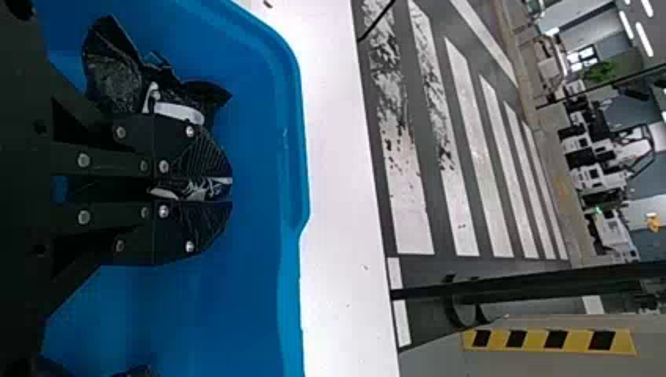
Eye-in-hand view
Q: Given the glossy black plastic packet @ (203, 189) and the point at (512, 118), return the one farther from the camera. Answer in JSON.
A: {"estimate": "point at (512, 118)"}
Q: distance from camera to the point at (548, 274)? In cm, please. A rough figure will do. Answer in JSON.
A: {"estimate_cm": 109}
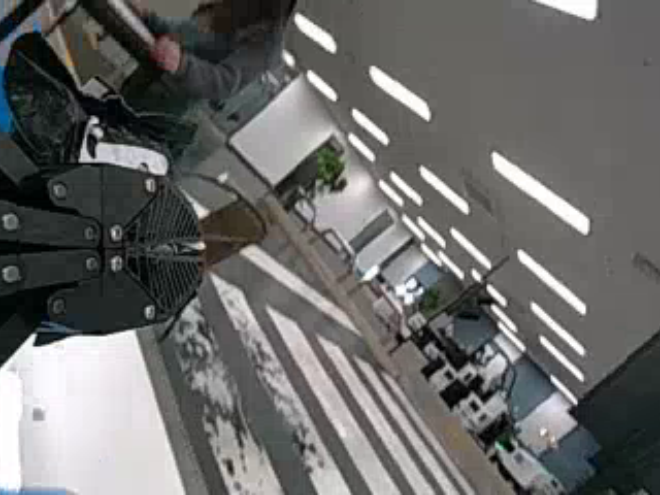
Q: Given the point at (178, 430) and the point at (632, 203), return the one farther from the camera. Answer in JSON.
A: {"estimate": "point at (632, 203)"}
Q: distance from camera to the point at (359, 281)? In cm, please. A rough figure will do. Answer in JSON.
A: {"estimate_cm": 805}
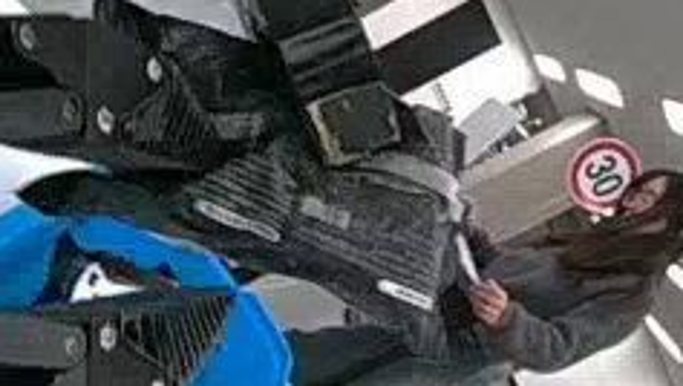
Q: Given the point at (678, 15) and the point at (543, 269), return the one farther from the camera. Answer in JSON.
A: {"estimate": "point at (678, 15)"}
Q: distance from camera to the point at (456, 306)? In cm, please. A rough figure will do. Answer in JSON.
A: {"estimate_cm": 134}
